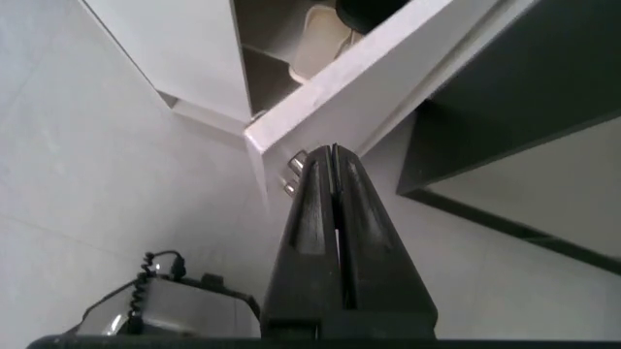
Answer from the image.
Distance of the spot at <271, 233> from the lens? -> The camera sees the spot at <271, 233> at a depth of 80.9 centimetres.
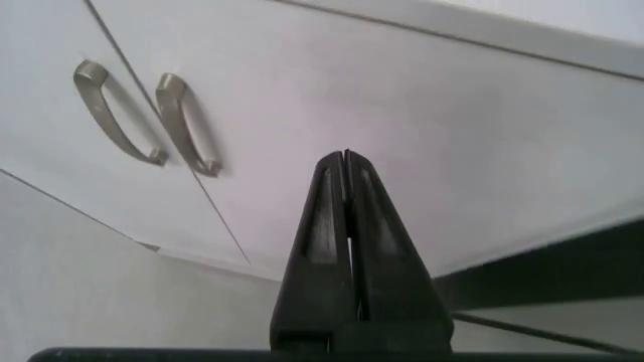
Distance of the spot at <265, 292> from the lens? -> The camera sees the spot at <265, 292> at a depth of 84.0 centimetres.
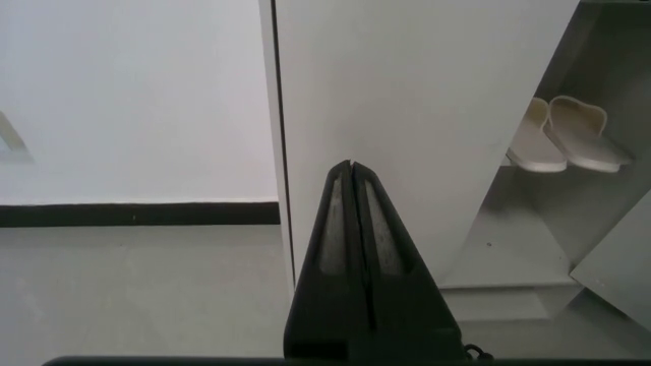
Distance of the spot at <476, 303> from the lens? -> The camera sees the spot at <476, 303> at a depth of 58.4 centimetres.
